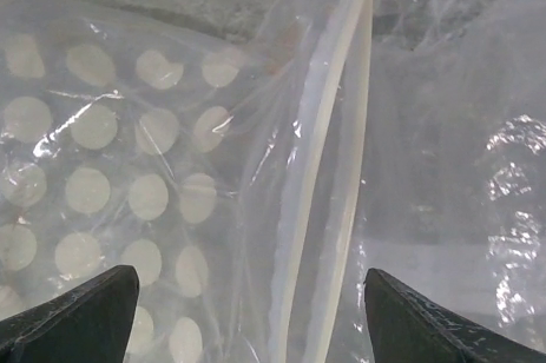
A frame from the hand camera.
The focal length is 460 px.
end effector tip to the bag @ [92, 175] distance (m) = 0.190
